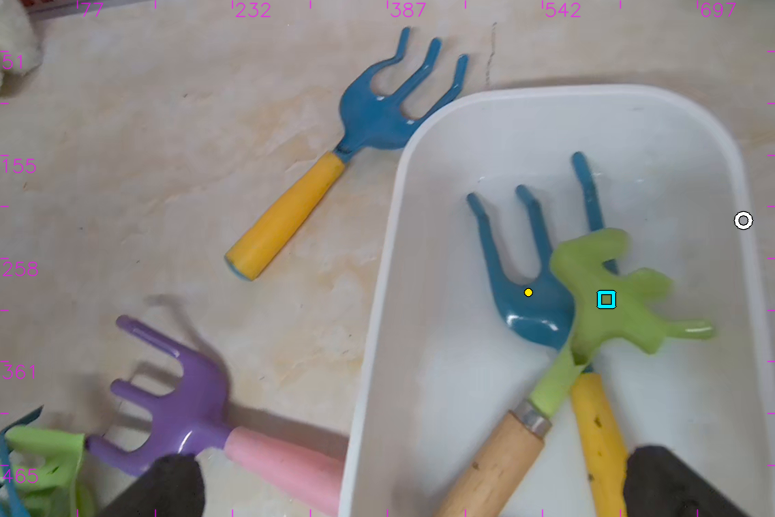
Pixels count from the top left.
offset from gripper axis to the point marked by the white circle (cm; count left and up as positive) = (-14, 0)
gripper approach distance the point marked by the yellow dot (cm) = 15
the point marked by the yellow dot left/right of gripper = right
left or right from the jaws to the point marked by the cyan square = right
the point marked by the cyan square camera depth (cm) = 23
